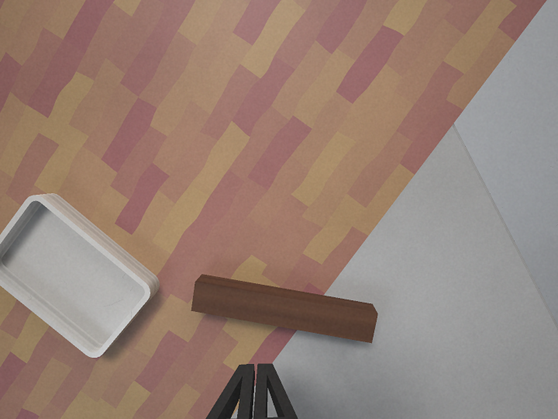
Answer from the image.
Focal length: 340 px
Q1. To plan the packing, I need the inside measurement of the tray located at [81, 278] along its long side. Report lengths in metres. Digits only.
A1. 0.064

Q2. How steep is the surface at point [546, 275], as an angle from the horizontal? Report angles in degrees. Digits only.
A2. 0

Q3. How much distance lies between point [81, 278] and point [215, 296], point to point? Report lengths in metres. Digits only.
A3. 0.067

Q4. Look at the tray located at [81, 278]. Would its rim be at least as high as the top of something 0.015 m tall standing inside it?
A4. No.

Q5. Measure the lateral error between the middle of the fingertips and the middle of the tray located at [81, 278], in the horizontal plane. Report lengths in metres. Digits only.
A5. 0.092

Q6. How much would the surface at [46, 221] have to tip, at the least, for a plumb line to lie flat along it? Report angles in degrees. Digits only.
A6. 90

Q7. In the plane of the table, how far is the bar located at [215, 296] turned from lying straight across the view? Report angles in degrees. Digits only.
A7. 9

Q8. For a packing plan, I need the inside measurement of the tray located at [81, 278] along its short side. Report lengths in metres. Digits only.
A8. 0.041

